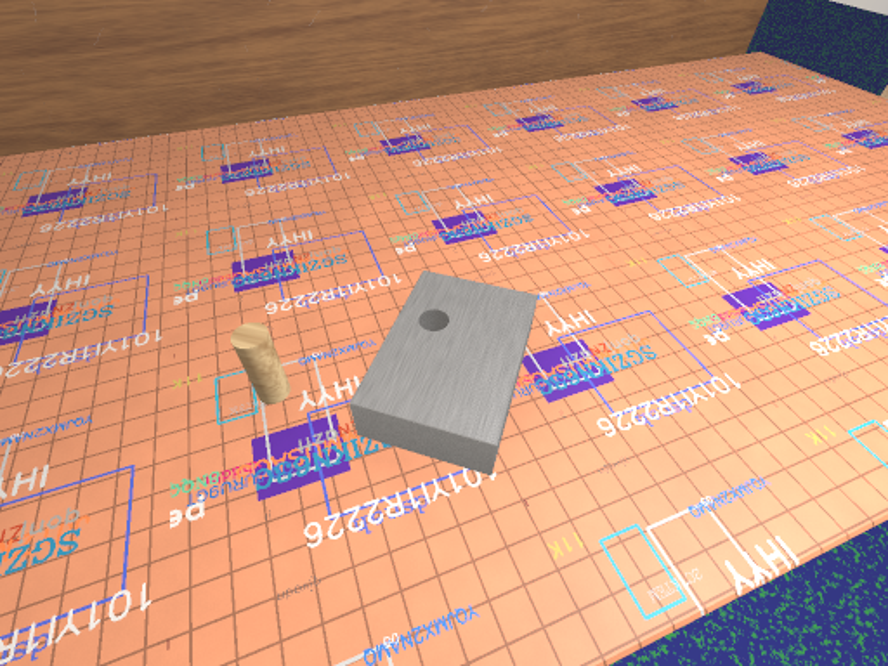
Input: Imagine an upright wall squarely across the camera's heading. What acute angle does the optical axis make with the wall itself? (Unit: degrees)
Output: approximately 43 deg
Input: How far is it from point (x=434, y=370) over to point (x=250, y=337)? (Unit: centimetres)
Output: approximately 11 centimetres
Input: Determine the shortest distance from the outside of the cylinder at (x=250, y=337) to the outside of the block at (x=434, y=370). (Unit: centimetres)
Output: approximately 6 centimetres
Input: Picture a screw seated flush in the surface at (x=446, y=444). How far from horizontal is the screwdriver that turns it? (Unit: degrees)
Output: approximately 0 deg
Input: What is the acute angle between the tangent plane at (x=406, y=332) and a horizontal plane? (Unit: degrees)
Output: approximately 0 deg
